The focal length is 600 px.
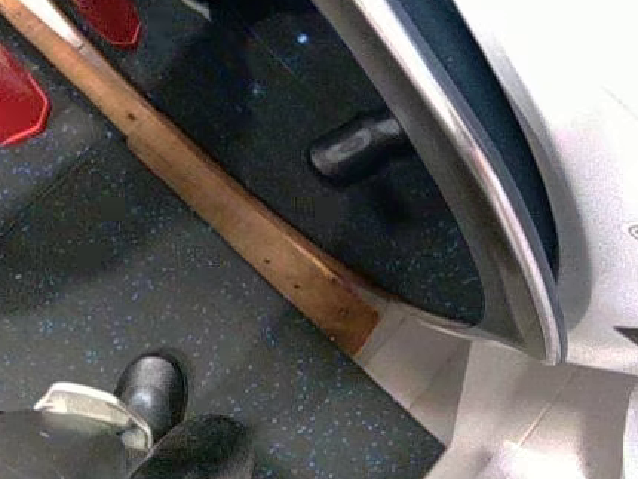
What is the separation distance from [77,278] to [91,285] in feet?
0.047

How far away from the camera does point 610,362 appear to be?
0.250 metres

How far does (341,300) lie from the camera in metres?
0.649

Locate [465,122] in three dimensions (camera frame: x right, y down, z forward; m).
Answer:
(0.036, -0.029, 0.147)

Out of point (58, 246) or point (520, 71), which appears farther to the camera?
point (58, 246)

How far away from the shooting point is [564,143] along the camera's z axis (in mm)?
150

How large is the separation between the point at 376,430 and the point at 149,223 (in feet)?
1.003

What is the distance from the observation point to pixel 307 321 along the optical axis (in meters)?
0.609

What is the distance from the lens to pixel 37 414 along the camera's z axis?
236 mm

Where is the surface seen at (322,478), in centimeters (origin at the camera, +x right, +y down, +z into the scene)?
(0.4, 23.4, 59.9)

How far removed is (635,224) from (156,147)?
1.764 ft

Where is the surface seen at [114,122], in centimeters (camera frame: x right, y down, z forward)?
(-20.9, -12.0, 61.9)

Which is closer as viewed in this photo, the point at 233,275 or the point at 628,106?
the point at 628,106

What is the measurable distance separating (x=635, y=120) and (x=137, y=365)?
527 millimetres

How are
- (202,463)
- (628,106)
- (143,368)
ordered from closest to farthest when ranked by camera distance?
(202,463), (628,106), (143,368)

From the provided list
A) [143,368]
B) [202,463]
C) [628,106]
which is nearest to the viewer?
[202,463]

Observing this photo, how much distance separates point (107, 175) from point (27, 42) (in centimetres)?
15.3

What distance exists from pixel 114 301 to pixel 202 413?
0.136 metres

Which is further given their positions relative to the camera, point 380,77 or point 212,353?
point 212,353

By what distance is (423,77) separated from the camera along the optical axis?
0.142 metres

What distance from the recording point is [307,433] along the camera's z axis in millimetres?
602

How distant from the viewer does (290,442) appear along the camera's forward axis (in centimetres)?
60.0

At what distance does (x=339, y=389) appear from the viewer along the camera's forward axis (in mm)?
609
